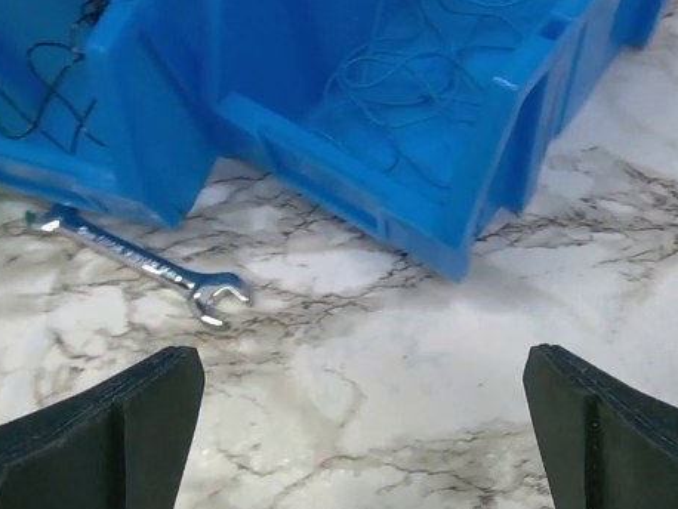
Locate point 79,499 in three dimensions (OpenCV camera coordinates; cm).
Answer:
(-4.1, 3.9, 9.2)

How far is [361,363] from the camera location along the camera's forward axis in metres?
0.272

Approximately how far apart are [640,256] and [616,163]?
0.184 feet

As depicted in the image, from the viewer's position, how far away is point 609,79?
32.6cm

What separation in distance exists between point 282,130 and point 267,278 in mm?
76

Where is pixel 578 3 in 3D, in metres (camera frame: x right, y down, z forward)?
(0.085, -0.089, 0.204)

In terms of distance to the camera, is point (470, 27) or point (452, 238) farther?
point (470, 27)

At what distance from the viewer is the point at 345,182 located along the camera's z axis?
0.844ft

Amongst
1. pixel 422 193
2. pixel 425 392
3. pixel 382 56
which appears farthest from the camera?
pixel 382 56

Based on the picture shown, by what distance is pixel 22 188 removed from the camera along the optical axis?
327 mm

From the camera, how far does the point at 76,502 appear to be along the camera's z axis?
0.091 m

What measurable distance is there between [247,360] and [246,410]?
0.081 feet

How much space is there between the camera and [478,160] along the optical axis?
0.691ft

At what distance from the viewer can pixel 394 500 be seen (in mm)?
240

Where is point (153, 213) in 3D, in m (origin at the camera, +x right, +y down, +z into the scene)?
(-0.089, -0.019, 0.288)

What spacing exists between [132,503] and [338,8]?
11.69 inches

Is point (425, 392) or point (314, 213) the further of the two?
point (314, 213)

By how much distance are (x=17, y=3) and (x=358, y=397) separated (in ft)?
0.973

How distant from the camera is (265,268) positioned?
306 mm

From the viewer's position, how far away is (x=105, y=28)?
23.8 cm

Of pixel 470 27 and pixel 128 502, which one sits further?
pixel 470 27

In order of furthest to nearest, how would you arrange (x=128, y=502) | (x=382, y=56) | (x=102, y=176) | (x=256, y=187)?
(x=382, y=56)
(x=256, y=187)
(x=102, y=176)
(x=128, y=502)

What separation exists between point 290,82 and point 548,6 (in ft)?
0.547
